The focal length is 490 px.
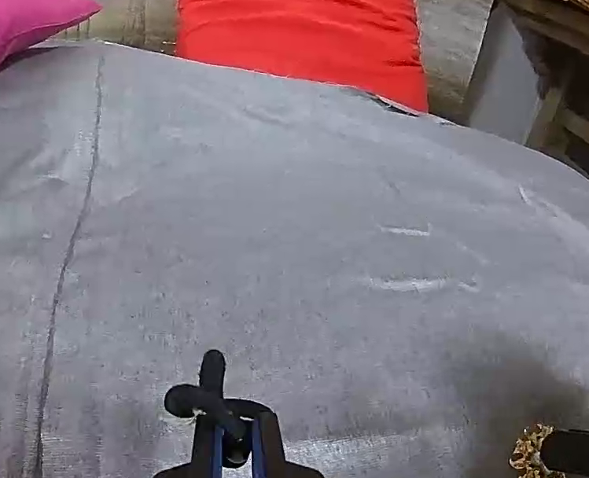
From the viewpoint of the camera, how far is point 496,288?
335 mm

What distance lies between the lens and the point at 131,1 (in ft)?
2.51

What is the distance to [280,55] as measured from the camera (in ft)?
2.17

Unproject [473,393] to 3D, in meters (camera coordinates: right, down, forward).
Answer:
(0.101, 0.082, 0.247)

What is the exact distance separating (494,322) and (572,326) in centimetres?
7.8

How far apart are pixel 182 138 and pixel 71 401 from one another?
0.30 metres

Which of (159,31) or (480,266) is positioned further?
(159,31)

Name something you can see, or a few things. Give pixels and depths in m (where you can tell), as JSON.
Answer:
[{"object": "grey bedspread", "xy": [308, 237], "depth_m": 0.350}, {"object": "red cushion", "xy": [300, 1], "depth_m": 0.687}, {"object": "gold brooch", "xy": [536, 461], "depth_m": 0.202}, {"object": "small black looped ornament", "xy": [202, 395]}]

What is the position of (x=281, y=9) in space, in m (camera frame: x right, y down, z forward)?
(-0.009, -0.349, 0.676)

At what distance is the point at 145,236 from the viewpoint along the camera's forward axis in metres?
0.32

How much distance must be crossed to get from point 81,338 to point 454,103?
36.51 inches

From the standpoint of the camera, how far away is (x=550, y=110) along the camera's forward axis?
3.298 feet

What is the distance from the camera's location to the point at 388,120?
0.59 meters

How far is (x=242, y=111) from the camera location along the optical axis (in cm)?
52.9

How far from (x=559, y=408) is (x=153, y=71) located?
0.48m

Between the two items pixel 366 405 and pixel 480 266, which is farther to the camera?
pixel 480 266

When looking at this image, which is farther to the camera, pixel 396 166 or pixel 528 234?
pixel 396 166

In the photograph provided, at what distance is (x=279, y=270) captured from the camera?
311 mm
